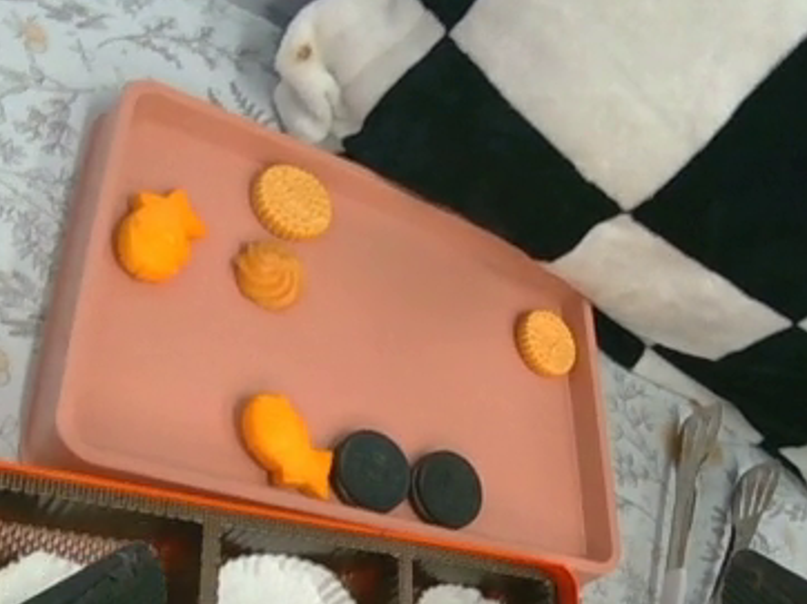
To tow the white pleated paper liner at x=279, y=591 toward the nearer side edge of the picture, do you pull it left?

yes

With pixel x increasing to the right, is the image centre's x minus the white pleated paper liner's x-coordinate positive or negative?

positive

